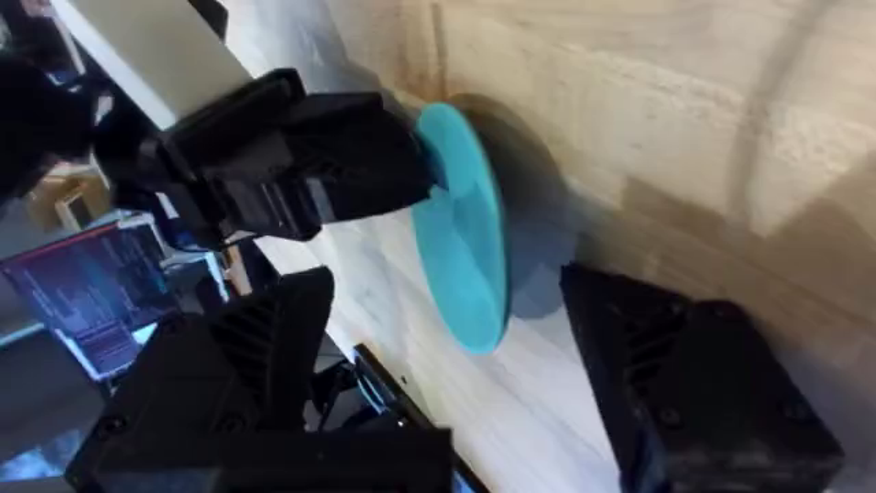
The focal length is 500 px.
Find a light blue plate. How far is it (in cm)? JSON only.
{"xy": [460, 217], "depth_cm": 23.4}
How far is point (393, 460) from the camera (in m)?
0.108
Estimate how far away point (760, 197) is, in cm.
13.5
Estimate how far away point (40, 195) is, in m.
2.191
